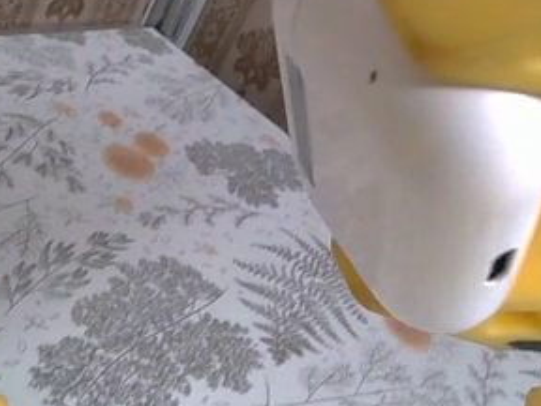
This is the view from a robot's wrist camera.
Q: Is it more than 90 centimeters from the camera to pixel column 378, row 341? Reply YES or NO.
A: NO
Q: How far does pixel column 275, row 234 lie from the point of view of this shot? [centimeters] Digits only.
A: 56.2
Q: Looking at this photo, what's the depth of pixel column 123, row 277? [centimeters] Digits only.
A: 44.1
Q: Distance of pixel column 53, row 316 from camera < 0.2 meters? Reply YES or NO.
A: NO
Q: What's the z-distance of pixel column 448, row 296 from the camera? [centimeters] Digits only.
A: 9.4
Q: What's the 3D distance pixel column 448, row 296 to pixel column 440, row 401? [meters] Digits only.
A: 0.429
